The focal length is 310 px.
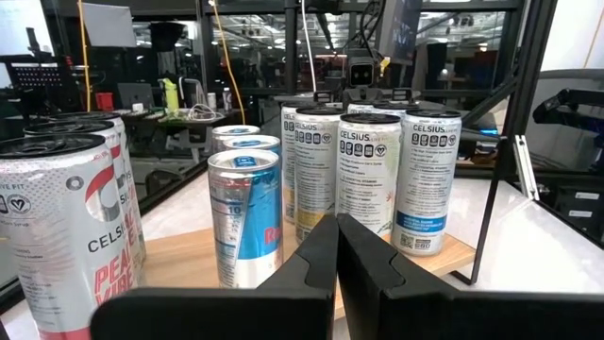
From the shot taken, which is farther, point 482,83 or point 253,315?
point 482,83

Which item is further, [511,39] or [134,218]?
[511,39]

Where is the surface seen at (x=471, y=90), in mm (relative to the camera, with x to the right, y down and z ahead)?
(1902, -951, 3464)

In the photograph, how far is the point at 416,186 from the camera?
319 mm

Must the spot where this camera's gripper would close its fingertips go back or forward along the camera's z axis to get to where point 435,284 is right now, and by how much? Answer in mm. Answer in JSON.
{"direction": "back", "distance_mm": 50}

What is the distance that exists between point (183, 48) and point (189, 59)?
0.133 metres

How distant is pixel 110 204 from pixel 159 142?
3711 mm

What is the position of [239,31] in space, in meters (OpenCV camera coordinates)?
(-0.774, -1.674, 3.590)

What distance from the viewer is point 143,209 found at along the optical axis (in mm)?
540

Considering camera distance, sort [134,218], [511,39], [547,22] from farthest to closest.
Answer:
[511,39] > [547,22] > [134,218]

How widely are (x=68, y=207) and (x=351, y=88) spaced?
0.486 m

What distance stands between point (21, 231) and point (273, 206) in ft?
0.474

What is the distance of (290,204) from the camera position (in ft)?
1.334

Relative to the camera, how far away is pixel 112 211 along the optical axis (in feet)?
0.609

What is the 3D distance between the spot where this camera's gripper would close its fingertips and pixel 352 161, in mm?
169

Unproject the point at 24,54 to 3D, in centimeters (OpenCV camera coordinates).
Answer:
(-199.8, -84.8, 215.6)

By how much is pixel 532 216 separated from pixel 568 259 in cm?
13.6

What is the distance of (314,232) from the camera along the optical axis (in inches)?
3.47

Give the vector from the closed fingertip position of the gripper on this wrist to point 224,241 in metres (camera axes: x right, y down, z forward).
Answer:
(-0.070, 0.031, 0.117)

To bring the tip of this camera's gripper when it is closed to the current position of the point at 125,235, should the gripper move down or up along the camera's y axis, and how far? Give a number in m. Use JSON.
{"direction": "down", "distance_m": 0.021}

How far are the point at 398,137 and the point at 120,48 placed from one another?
382.4 centimetres

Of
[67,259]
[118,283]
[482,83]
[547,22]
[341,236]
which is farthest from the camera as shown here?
[482,83]

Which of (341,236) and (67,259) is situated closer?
(341,236)

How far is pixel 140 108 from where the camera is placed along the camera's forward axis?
2.495 metres

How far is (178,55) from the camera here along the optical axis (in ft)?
11.462

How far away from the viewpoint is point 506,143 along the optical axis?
680 millimetres

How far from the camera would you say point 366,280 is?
6.7cm
